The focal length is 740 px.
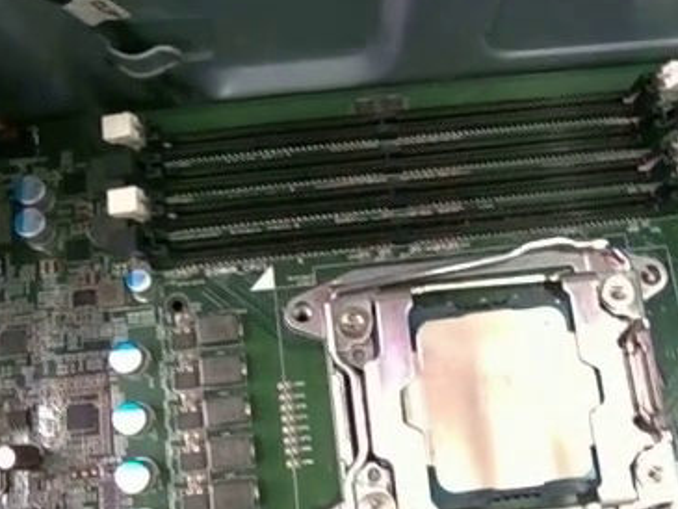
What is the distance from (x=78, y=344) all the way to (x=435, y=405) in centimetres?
9.2

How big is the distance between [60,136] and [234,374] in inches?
3.29

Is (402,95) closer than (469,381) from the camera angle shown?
No

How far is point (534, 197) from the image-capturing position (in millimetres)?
203

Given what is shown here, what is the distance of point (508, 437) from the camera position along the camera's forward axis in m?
0.178

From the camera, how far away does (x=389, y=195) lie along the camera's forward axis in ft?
0.653

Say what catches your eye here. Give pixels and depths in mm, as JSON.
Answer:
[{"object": "cpu cover", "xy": [365, 400], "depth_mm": 182}]

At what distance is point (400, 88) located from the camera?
0.692 feet

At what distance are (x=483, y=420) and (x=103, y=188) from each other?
0.384 feet

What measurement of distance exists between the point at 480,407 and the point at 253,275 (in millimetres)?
67

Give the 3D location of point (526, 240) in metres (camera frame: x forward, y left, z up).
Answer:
(0.199, -0.050, 0.004)

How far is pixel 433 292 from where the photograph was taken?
191mm

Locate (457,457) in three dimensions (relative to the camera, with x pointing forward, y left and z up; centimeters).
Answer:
(17.7, -2.9, -4.9)

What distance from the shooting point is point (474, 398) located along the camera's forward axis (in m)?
0.180

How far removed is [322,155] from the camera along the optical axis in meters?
0.202

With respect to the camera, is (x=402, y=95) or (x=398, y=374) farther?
(x=402, y=95)

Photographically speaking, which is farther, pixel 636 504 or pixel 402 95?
pixel 402 95

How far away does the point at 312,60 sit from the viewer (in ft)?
0.664
